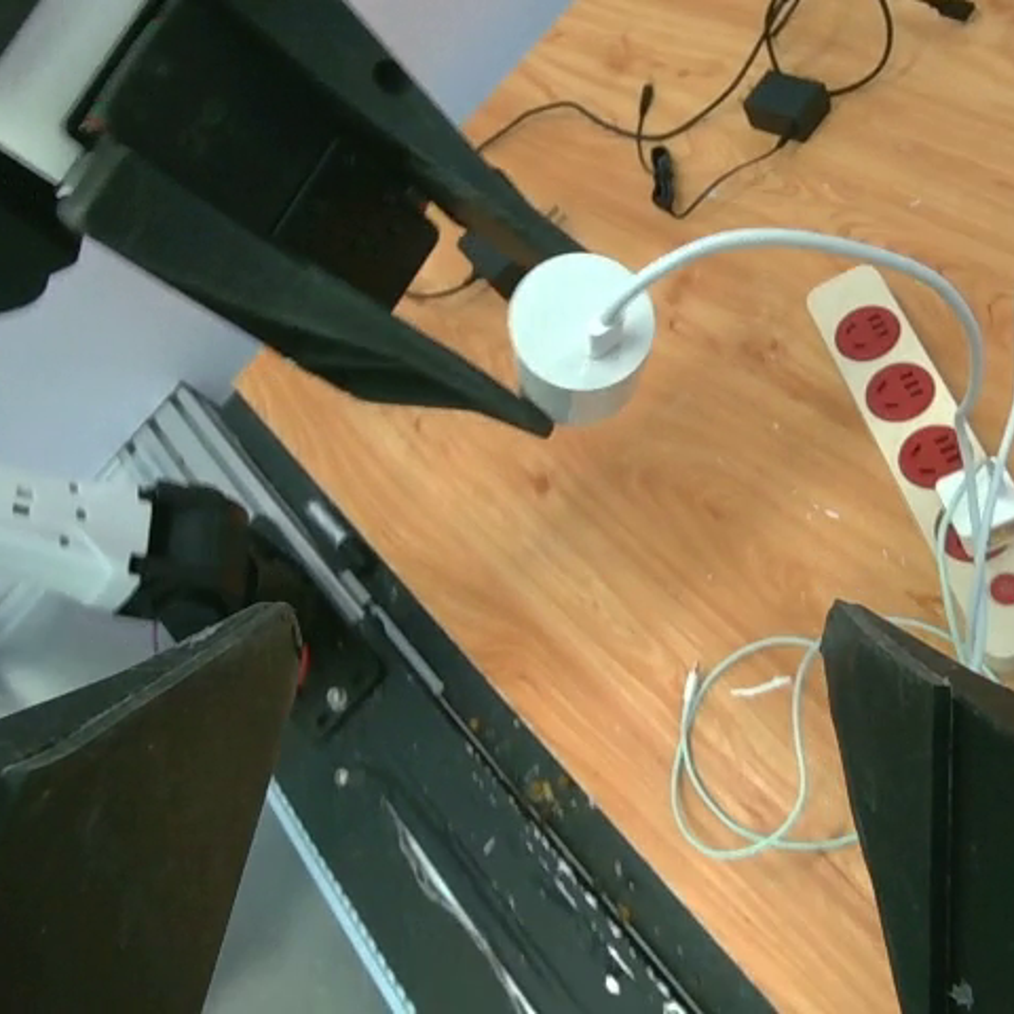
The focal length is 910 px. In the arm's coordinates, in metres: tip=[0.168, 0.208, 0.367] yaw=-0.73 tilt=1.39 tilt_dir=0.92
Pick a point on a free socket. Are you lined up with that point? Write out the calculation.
Free socket: at (875, 334)
Where the gripper would land if it went straight down: (887, 872)
Error right in the picture ≈ 0.042 m
Error up in the picture ≈ 0.280 m
Picture right, in the arm's axes = (cos(yaw), sin(yaw)) = (cos(-0.73), sin(-0.73)) = (0.745, -0.667)
Picture up, in the arm's axes = (-sin(yaw), cos(yaw)) = (0.667, 0.745)
Move = error right · picture right + error up · picture up = 0.042 · (0.745, -0.667) + 0.280 · (0.667, 0.745) = (0.218, 0.181) m
Goal = tip + move = (0.168, 0.208) + (0.218, 0.181) = (0.386, 0.389) m
Length of the move = √(0.218² + 0.181²) = 0.283 m
Lined up (within 0.02 m)? 0.283 ≥ 0.02, so no
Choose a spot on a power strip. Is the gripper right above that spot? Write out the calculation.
Power strip: at (911, 402)
Where the gripper would land if it went straight down: (887, 872)
Error right in the picture ≈ 0.052 m
Error up in the picture ≈ 0.231 m
Picture right, in the arm's axes = (cos(yaw), sin(yaw)) = (cos(-0.73), sin(-0.73)) = (0.745, -0.667)
Picture up, in the arm's axes = (-sin(yaw), cos(yaw)) = (0.667, 0.745)
Move = error right · picture right + error up · picture up = 0.052 · (0.745, -0.667) + 0.231 · (0.667, 0.745) = (0.193, 0.137) m
Goal = tip + move = (0.168, 0.208) + (0.193, 0.137) = (0.361, 0.345) m
Length of the move = √(0.193² + 0.137²) = 0.237 m
Lined up (within 0.02 m)? 0.237 ≥ 0.02, so no
